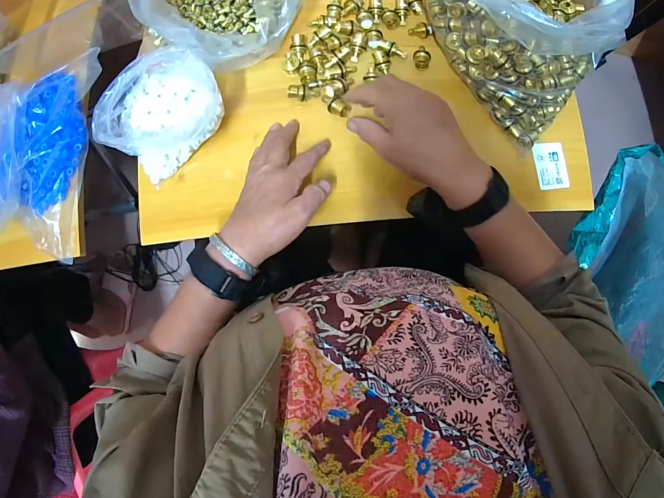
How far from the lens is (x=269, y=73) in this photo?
407 mm

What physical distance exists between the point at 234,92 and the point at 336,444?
401 millimetres

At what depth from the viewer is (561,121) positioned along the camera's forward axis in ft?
1.28

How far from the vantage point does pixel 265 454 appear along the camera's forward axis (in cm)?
15.6

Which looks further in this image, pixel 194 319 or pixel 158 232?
pixel 158 232

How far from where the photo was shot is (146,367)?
0.967ft

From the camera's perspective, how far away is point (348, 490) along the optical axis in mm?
151

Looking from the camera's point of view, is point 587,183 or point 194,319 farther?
point 587,183

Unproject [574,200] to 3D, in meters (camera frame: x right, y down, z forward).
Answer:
(0.316, -0.069, 0.394)

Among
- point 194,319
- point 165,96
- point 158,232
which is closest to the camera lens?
point 194,319

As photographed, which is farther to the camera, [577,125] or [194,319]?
[577,125]

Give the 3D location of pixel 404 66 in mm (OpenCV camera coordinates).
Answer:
(89, -226, 401)

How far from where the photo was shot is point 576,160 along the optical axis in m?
0.39

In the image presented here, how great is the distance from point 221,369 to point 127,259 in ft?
2.72

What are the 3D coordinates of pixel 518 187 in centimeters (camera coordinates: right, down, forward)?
(22.8, -7.7, 39.8)

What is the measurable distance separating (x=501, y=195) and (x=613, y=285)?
591mm

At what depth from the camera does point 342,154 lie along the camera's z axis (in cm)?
41.1

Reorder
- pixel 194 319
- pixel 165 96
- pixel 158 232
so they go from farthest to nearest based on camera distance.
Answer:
pixel 158 232 → pixel 165 96 → pixel 194 319

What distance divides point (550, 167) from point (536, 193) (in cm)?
4.3

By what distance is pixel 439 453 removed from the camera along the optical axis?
16.2 cm

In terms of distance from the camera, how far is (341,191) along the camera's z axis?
40.6 cm

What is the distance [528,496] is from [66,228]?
0.58m

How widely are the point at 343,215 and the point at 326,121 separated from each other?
0.12 metres
